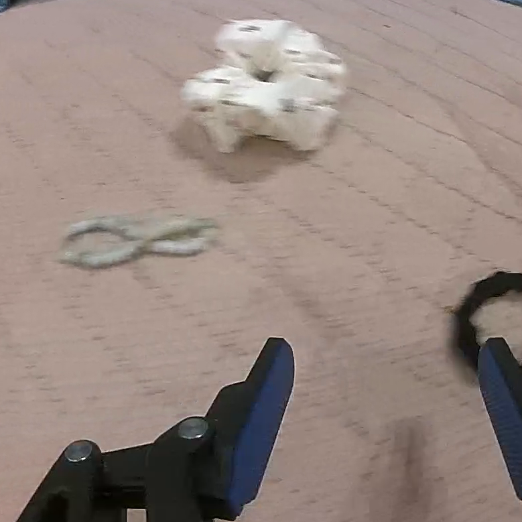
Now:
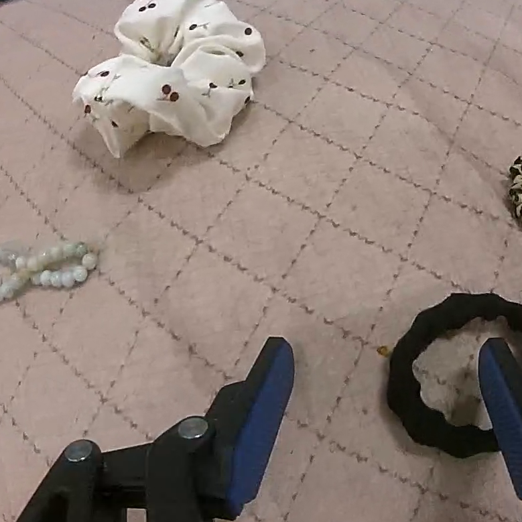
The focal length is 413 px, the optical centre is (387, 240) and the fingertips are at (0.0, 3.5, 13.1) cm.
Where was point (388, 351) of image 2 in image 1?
[450, 310]
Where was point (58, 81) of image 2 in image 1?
[148, 79]
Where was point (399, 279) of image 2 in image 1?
[455, 260]
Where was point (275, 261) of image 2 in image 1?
[364, 243]
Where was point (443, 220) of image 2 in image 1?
[484, 221]
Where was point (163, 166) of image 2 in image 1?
[264, 163]
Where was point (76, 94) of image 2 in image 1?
[189, 94]
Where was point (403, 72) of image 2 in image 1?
[447, 105]
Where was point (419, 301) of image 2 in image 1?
[471, 276]
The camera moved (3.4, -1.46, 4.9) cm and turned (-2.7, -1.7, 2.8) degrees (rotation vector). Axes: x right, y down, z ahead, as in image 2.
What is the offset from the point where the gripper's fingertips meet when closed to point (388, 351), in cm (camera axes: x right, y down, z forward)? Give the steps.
Same point in image 1: (450, 310)
Lens distortion: small
Without the rotation = (450, 310) rotated by (2.7, 1.7, -2.8) degrees = (465, 287)
Shift in x = 465 - 388 = 77 px
Pixels from centre = 465 - 387 = 78 px
Depth = (focal length * move right - pixels from centre * move ahead) / shift = (413 * 3.4 - 78 * 4.9) / 77 = (1404.2 - 382.2) / 77 = 1022 / 77 = 13.3 cm
Right of the camera ~ 0.0 cm
Down from the camera ~ 3.7 cm
From the fingertips = (right, down, depth) - fingertips = (0.0, 3.7, 13.3) - (0.0, 3.5, 13.1) = (0.0, 0.2, 0.2) cm
Would closing now pinch that exact spot? yes
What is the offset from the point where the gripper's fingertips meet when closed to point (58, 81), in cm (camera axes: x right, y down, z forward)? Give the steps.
Same point in image 1: (148, 79)
Lens distortion: too large to triangulate
Depth by eye ~ 16.3 cm
Right of the camera ~ -18.5 cm
Down from the camera ~ -8.9 cm
From the fingertips = (right, down, depth) - fingertips = (-18.5, -8.9, 16.3) - (0.0, 3.5, 13.1) = (-18.5, -12.4, 3.2) cm
Would closing now pinch that exact spot? no
